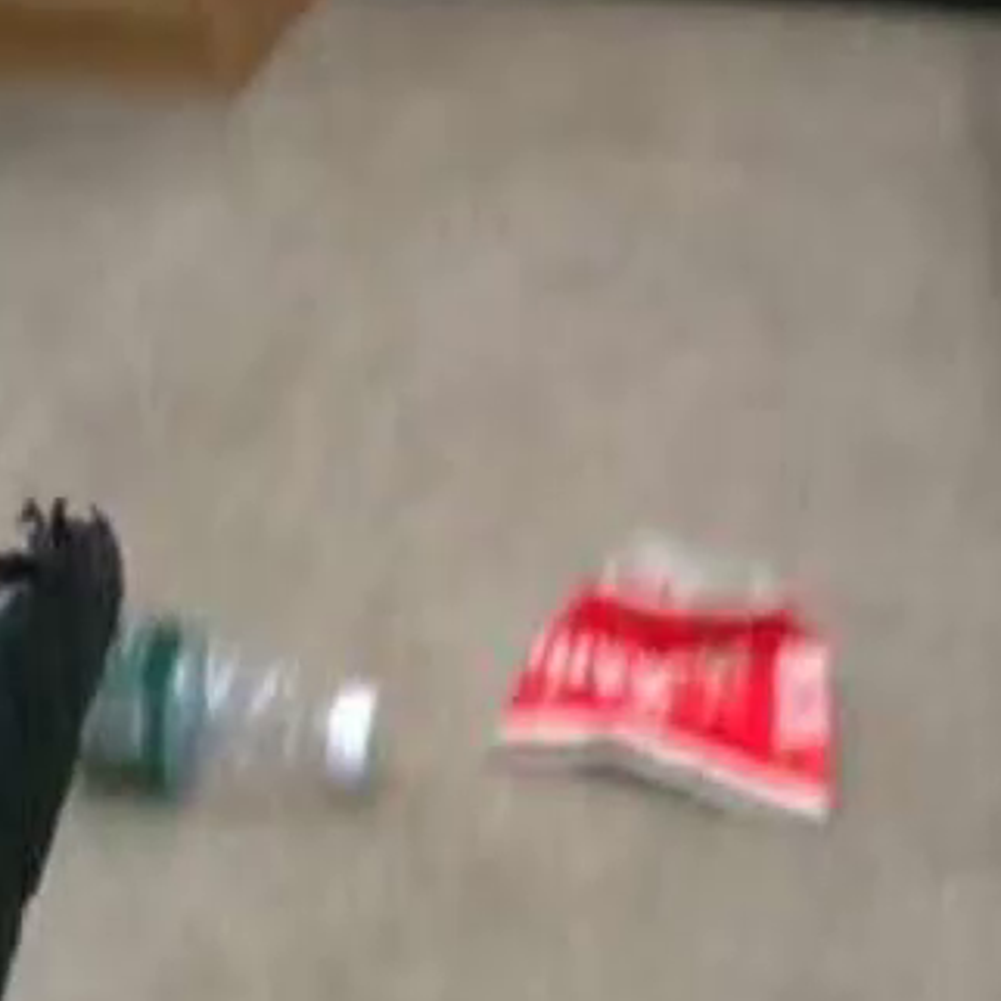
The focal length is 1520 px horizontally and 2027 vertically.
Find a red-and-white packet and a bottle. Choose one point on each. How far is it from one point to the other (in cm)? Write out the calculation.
Red-and-white packet: at (676, 669), depth ~ 76.8 cm
Bottle: at (188, 716), depth ~ 72.0 cm
Offset in the image plane ~ 23.4 cm
Depth offset = 76.8 - 72.0 = 4.8 cm
Straight-line distance = sqrt(offset in the image plane**2 + depth offset**2) = sqrt(23.4**2 + 4.8**2) = 23.9 cm
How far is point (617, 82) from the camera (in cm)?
144.2
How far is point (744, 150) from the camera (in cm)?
132.8
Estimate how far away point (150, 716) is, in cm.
71.0
